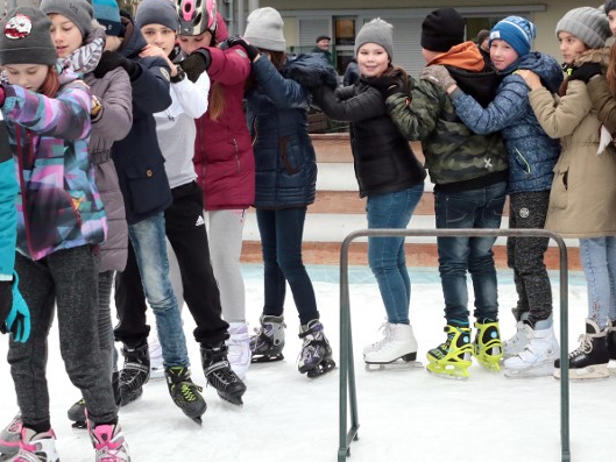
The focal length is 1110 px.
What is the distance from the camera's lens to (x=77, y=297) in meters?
3.54

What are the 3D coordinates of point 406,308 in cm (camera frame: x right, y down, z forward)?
(47, 37, 529)

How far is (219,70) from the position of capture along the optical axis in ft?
15.1

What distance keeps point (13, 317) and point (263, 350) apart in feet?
7.74

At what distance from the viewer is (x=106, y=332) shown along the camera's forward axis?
3958 mm

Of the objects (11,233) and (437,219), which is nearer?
(11,233)

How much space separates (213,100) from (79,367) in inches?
63.0

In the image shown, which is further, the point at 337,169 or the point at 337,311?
the point at 337,169

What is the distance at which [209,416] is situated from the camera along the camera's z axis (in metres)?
4.58

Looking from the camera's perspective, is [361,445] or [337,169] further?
[337,169]

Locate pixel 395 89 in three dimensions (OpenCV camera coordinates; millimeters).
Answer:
(391, -636, 4990)

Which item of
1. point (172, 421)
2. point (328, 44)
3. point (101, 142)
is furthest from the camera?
point (328, 44)

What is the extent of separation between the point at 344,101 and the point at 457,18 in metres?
0.65

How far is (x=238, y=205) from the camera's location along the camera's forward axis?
494cm

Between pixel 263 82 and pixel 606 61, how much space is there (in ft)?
4.98

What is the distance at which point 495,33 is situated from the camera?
5024mm

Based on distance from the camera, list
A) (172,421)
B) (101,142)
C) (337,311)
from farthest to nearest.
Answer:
(337,311)
(172,421)
(101,142)

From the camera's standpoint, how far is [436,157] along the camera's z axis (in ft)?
16.6

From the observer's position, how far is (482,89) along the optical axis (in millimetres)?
4967

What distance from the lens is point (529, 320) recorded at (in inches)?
203

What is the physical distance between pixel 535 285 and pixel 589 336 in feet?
1.13

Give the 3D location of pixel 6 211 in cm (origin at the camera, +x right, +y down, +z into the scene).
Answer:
(-84, -5, 309)

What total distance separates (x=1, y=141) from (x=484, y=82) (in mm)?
2527
